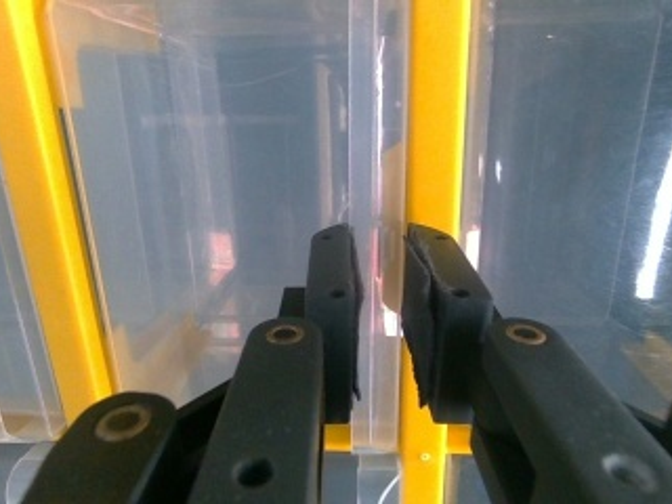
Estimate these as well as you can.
The range from the camera to the yellow frame bar at (435, 127) is 9.6 cm.
The range from the camera to the spot at (647, 59) is 16.0 cm.
The range from the camera to the spot at (633, 309) is 18.5 cm.
The range from the camera to the spot at (507, 70) is 16.6 cm.
The range from the camera to the spot at (515, 118) is 16.9 cm.
The range from the camera to the spot at (70, 383) is 12.5 cm.
From where the picture was taken, the spot at (637, 30) is about 15.8 cm away.
